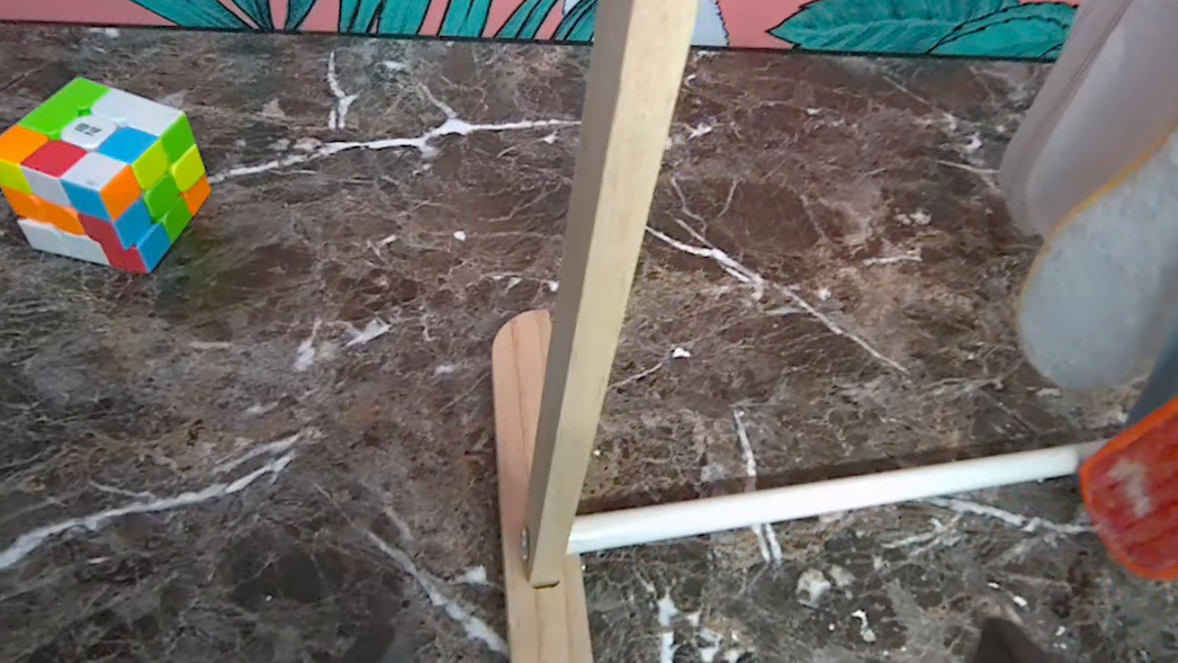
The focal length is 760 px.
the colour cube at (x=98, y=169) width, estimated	9 centimeters
